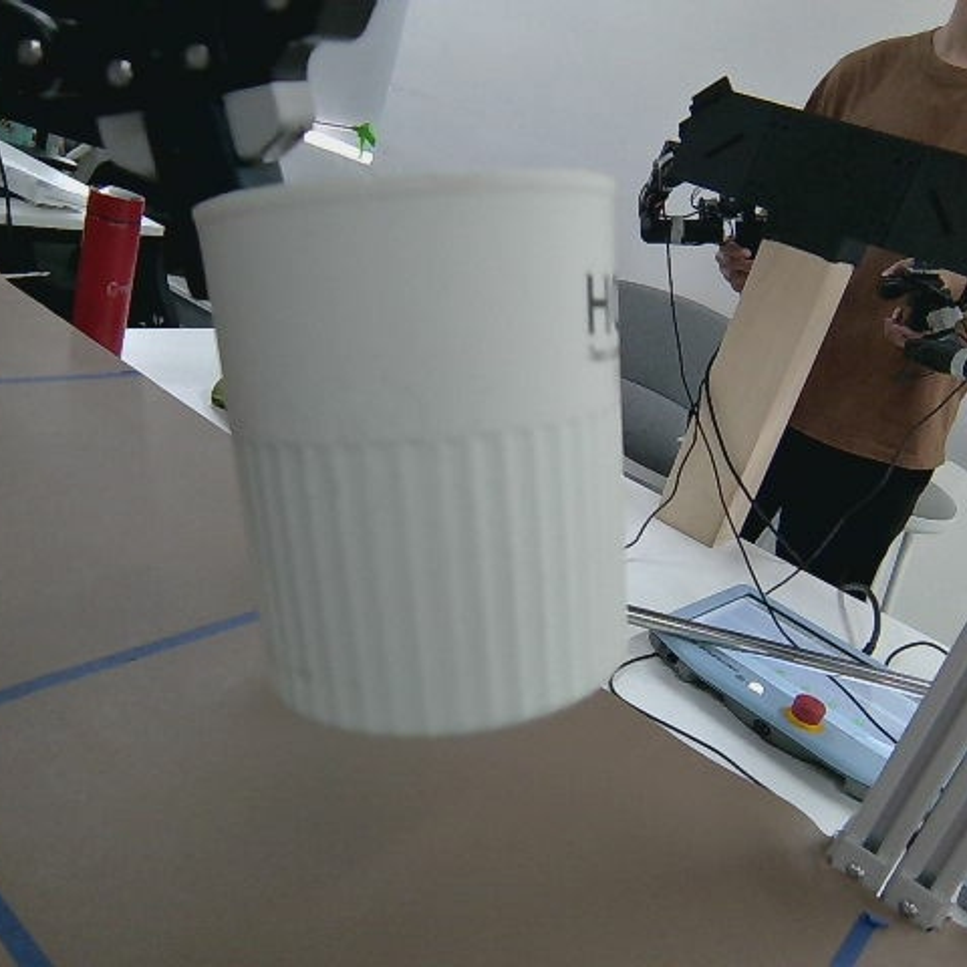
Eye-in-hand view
Input: For my lab report, what is the width of the cup seen at x=416, y=323?
Options: 5.0 cm | 7.5 cm
Output: 7.5 cm
Input: Quick one: depth of the cup seen at x=416, y=323?
Options: 15.7 cm | 28.0 cm
Output: 15.7 cm
